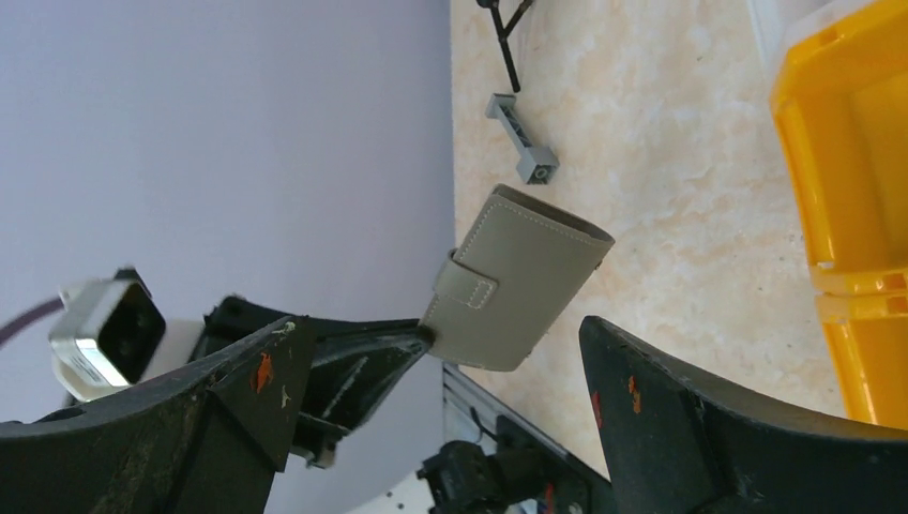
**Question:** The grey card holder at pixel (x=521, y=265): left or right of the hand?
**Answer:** right

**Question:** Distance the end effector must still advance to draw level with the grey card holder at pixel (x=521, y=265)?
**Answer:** 6.6 centimeters

